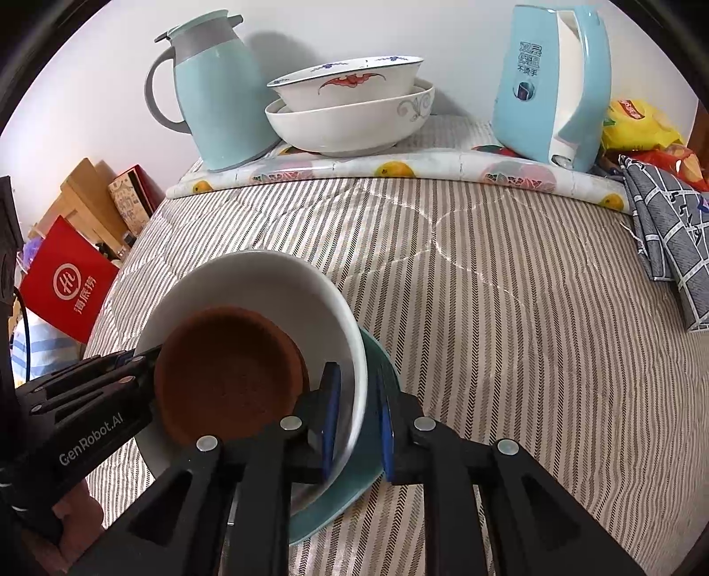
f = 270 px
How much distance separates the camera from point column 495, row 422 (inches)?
5.3 inches
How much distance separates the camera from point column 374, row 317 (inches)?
7.1 inches
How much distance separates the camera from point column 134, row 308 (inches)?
8.9 inches
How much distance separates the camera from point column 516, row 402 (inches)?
5.4 inches
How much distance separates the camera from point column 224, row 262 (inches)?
4.8 inches
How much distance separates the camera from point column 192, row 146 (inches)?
16.7 inches
